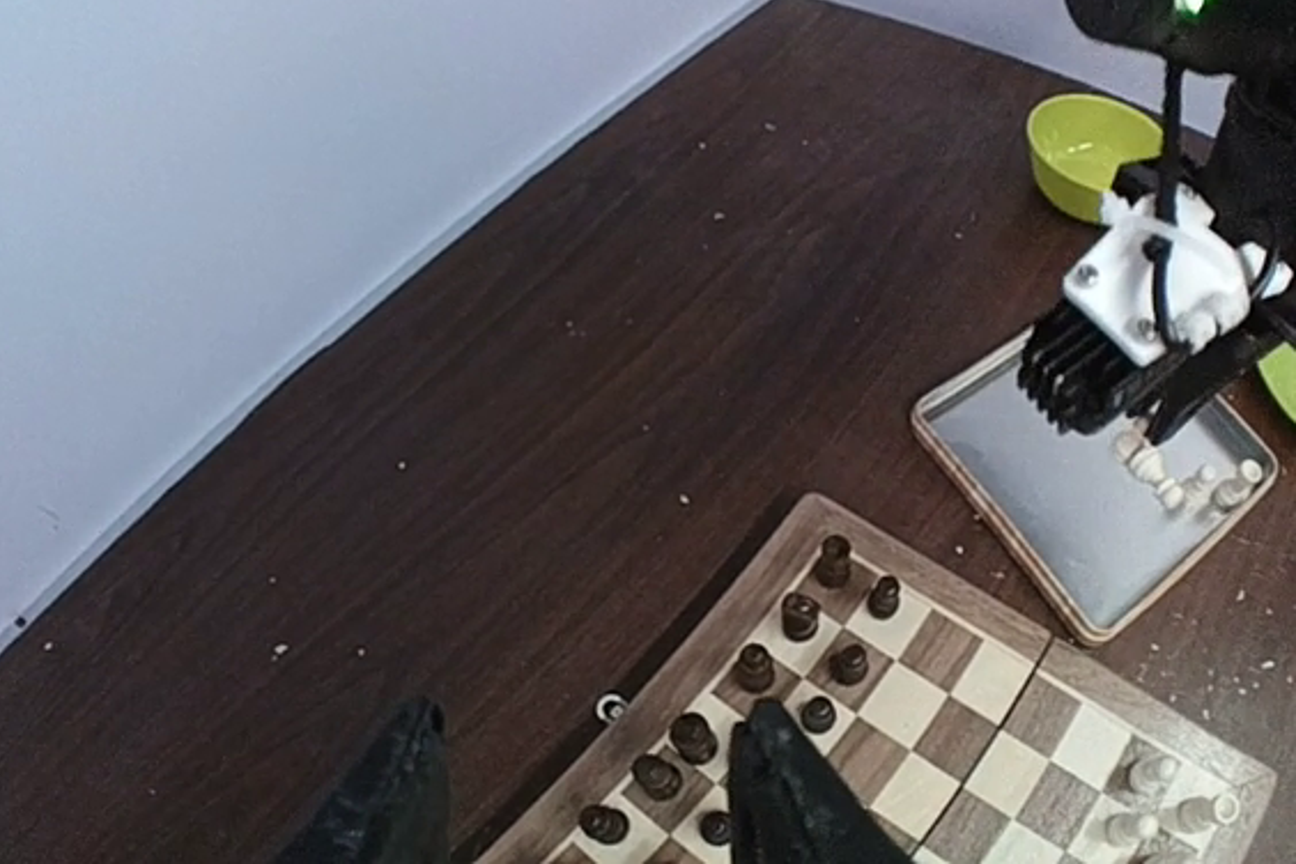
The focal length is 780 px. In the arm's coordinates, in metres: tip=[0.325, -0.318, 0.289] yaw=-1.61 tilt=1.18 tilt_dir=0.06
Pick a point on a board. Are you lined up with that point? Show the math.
Board: at (986, 743)
Where the gripper would land if lowered vertically: (727, 858)
Offset right in the image ≈ 0.119 m
Offset up in the image ≈ 0.032 m
Image right, in the arm's axes = (cos(yaw), sin(yaw)) = (cos(-1.61), sin(-1.61)) = (-0.039, -0.999)
Image up, in the arm's axes = (-sin(yaw), cos(yaw)) = (0.999, -0.039)
Move = offset right * image right + offset up * image up = 0.119 * (-0.039, -0.999) + 0.032 * (0.999, -0.039) = (0.027, -0.120) m
Target = tip + move = (0.325, -0.318) + (0.027, -0.120) = (0.352, -0.438) m
Length of the move = sqrt(0.027^2 + (-0.120)^2) = 0.123 m
Lined up (within 0.02 m)? 0.123 >= 0.02, so no
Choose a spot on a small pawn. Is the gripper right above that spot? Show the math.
Small pawn: at (1124, 830)
Where the gripper would land if lowered vertically: (727, 858)
Offset right in the image ≈ 0.176 m
Offset up in the image ≈ -0.023 m (measured in the arm's xy plane; from this camera angle, the point appears above the landing spot)
Image right, in the arm's axes = (cos(yaw), sin(yaw)) = (cos(-1.61), sin(-1.61)) = (-0.039, -0.999)
Image up, in the arm's axes = (-sin(yaw), cos(yaw)) = (0.999, -0.039)
Move = offset right * image right + offset up * image up = 0.176 * (-0.039, -0.999) + (-0.023) * (0.999, -0.039) = (-0.030, -0.175) m
Target = tip + move = (0.325, -0.318) + (-0.030, -0.175) = (0.295, -0.493) m
Length of the move = sqrt((-0.030)^2 + (-0.175)^2) = 0.178 m
Lined up (within 0.02 m)? 0.178 >= 0.02, so no
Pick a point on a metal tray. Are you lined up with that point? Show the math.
Metal tray: at (1078, 520)
Where the gripper would land if lowered vertically: (727, 858)
Offset right in the image ≈ 0.203 m
Offset up in the image ≈ 0.139 m
Image right, in the arm's axes = (cos(yaw), sin(yaw)) = (cos(-1.61), sin(-1.61)) = (-0.039, -0.999)
Image up, in the arm's axes = (-sin(yaw), cos(yaw)) = (0.999, -0.039)
Move = offset right * image right + offset up * image up = 0.203 * (-0.039, -0.999) + 0.139 * (0.999, -0.039) = (0.131, -0.208) m
Target = tip + move = (0.325, -0.318) + (0.131, -0.208) = (0.456, -0.526) m
Length of the move = sqrt(0.131^2 + (-0.208)^2) = 0.246 m
Lined up (within 0.02 m)? 0.246 >= 0.02, so no
